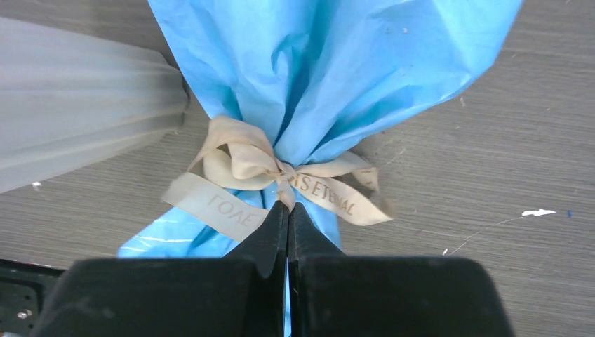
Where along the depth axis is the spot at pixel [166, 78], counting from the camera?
242 millimeters.
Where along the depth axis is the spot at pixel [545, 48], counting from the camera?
243 millimeters.
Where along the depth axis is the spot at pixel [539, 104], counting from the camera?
255 millimeters.
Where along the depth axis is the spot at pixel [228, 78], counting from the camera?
191 millimeters.
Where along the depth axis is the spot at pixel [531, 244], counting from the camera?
289 millimeters.
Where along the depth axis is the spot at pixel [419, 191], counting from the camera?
283 millimeters.
